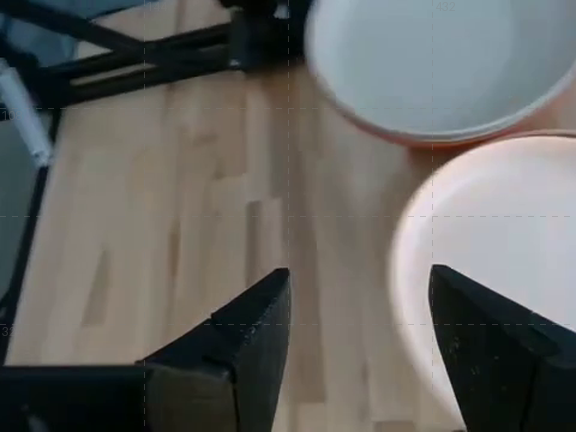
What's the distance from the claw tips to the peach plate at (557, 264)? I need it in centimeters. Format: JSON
{"answer_cm": 18.0}
